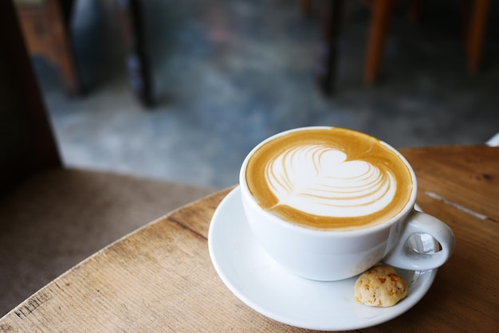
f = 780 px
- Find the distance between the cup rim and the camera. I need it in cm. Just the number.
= 46.6
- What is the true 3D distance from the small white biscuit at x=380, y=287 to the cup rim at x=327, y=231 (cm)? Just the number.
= 5.3
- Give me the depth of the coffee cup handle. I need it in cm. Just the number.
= 49.8
